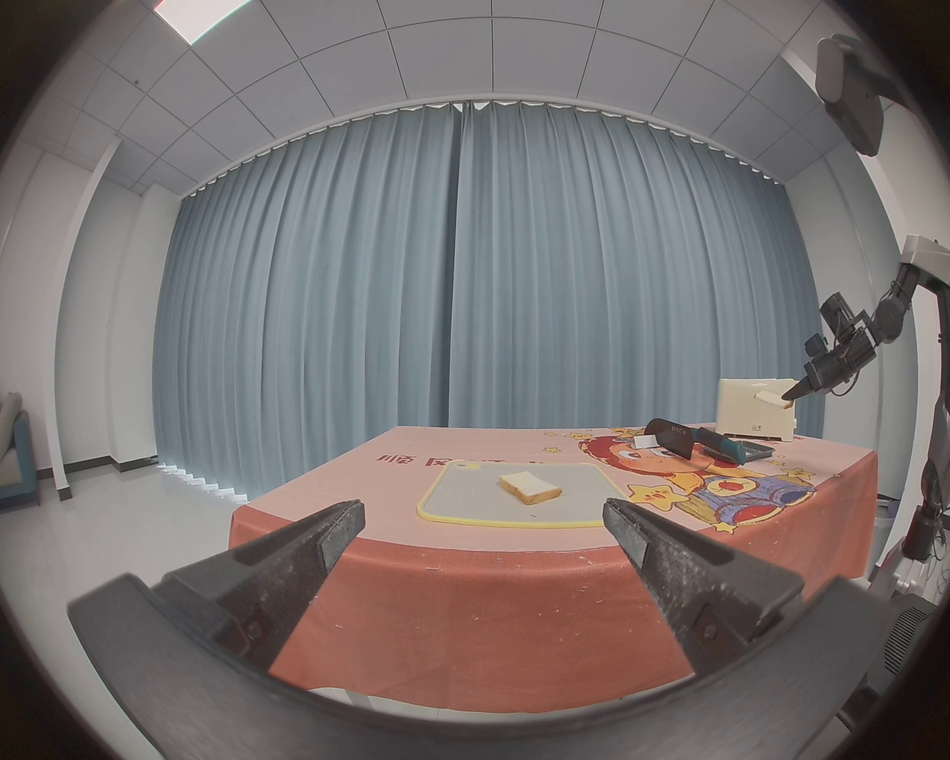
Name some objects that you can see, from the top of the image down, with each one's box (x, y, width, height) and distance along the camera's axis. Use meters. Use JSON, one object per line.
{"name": "blue curtain", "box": [153, 103, 667, 395], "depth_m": 1.287}
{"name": "grey cutting board", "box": [417, 460, 208, 68], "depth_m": 0.316}
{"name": "bread slice", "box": [499, 471, 64, 34], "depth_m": 0.295}

